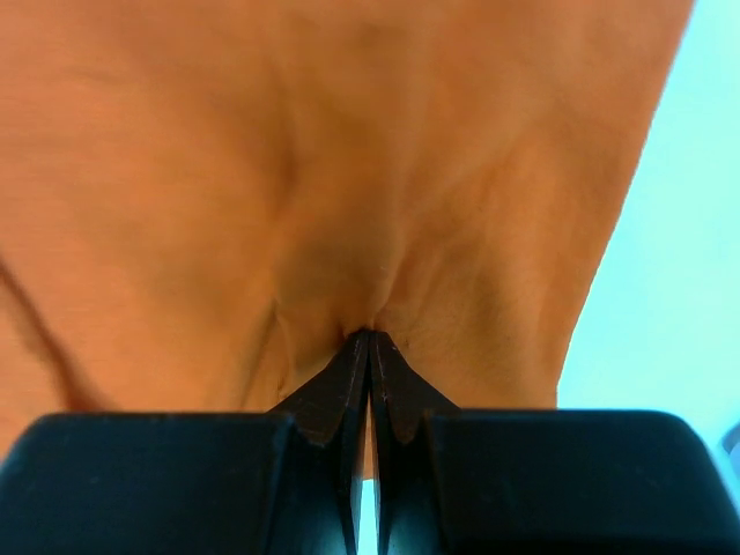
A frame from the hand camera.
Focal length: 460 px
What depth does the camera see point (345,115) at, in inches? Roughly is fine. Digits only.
5
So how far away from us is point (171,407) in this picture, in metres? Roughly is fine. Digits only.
0.15
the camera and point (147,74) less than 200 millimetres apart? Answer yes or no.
Yes
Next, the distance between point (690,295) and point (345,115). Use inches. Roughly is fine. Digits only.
6
